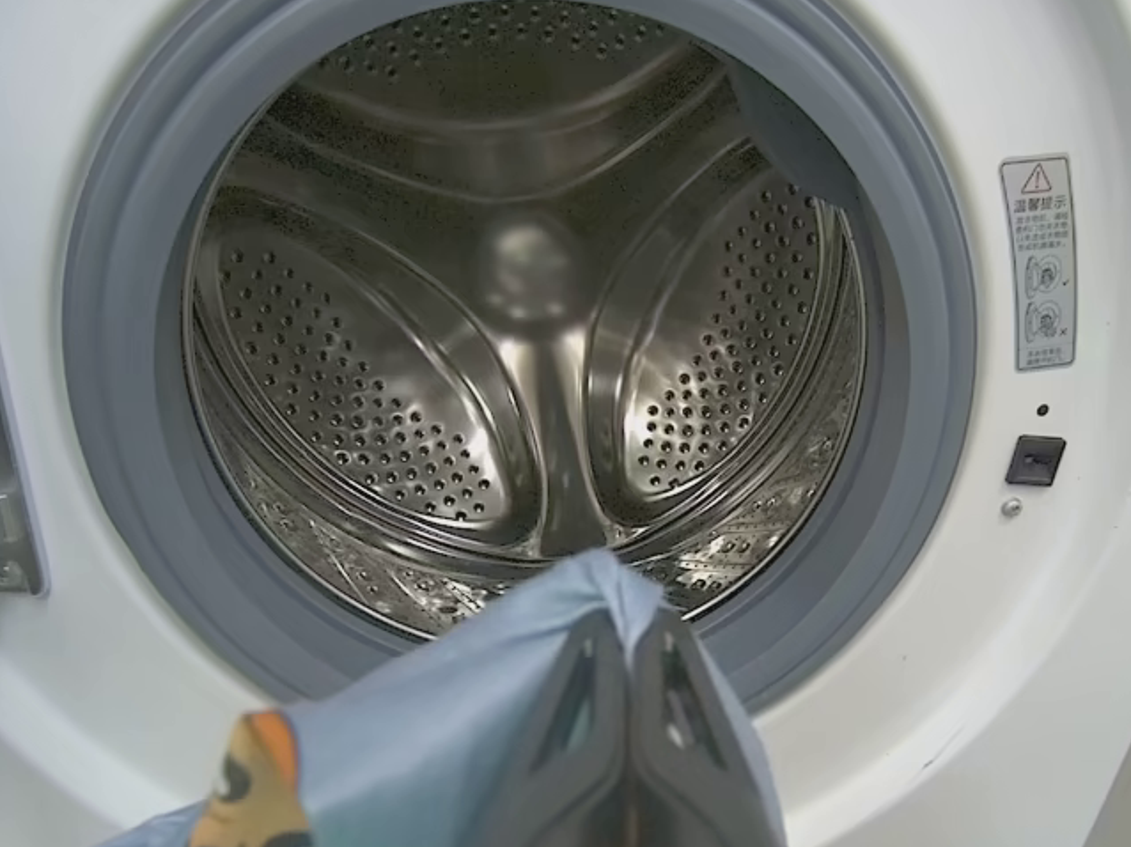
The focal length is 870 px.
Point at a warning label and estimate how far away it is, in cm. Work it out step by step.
Location: (1037, 179)
Edges: (1034, 158), (1051, 367)
Span in pixels = √((1051 − 1034)² + (367 − 158)²) = 210 px
Physical span ≈ 8.2 cm
Distance from the camera = focal length × physical span / span in pixels = 870 × 8.2 / 210 = 34.0 cm
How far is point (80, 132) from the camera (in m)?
0.263
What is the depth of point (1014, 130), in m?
0.306
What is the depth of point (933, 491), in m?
0.367
